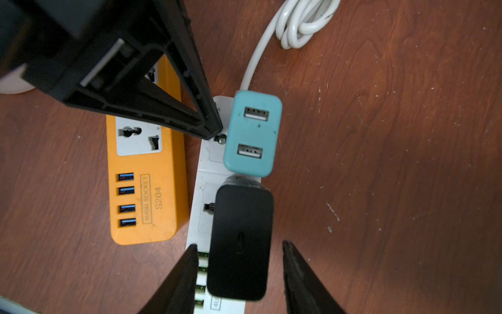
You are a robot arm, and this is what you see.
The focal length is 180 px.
Question: In which vertical direction, as seen in the image, should the gripper move to get farther from the orange USB socket strip?
Answer: down

Question: Is the teal USB charger found to the left or right of the orange USB socket strip in this wrist-cam image?
Answer: right

Question: If someone slid the teal USB charger over to the orange USB socket strip, would it travel up or down in the frame?
Answer: down

Question: Would advancing the gripper 1 cm along its pointing direction carry the fingertips beyond the point level with the teal USB charger?
Answer: No.

